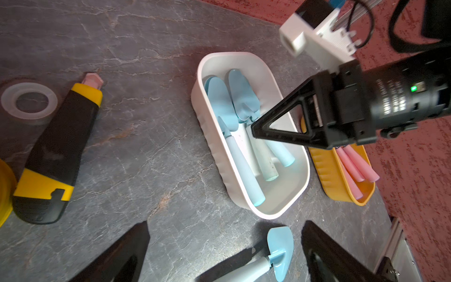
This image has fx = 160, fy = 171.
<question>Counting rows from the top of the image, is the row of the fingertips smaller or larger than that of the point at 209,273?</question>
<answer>The row number is smaller for the fingertips.</answer>
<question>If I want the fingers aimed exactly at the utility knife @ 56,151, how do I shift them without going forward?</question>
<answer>Jog 17.0 centimeters left and 0.5 centimeters up.</answer>
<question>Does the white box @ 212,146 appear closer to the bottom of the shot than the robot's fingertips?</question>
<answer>No.</answer>
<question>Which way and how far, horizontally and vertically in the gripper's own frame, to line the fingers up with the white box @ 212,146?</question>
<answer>To center the white box @ 212,146 on the tool axis, the gripper moves 1.7 centimeters left and 3.3 centimeters down.</answer>
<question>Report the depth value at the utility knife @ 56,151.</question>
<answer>About 16.1 centimeters from the camera.</answer>
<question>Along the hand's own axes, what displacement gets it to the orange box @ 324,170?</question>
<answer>Go 24.5 centimeters right, 14.9 centimeters down and 24.9 centimeters forward.</answer>
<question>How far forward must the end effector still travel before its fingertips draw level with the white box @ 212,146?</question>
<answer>About 15.5 centimeters along the axis.</answer>
